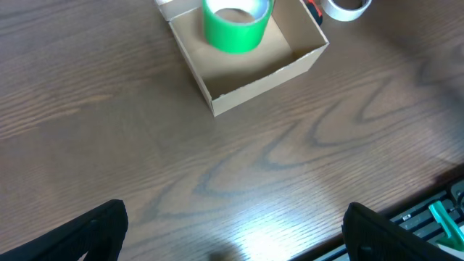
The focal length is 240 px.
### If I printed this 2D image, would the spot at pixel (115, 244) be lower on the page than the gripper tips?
Yes.

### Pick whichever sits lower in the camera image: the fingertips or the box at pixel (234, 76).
The fingertips.

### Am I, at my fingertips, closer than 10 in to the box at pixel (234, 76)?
No.

